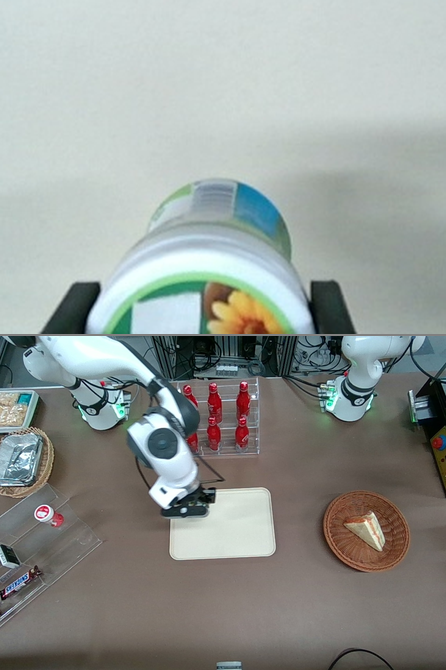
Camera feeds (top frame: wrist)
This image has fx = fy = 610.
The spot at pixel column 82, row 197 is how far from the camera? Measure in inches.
13.8 in
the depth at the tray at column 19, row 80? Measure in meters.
0.339 m
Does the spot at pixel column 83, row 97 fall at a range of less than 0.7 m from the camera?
Yes
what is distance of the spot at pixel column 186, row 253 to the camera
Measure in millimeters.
135 mm
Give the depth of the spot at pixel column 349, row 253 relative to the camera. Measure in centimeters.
33.9 cm
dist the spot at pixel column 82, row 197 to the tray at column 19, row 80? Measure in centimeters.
7.5 cm
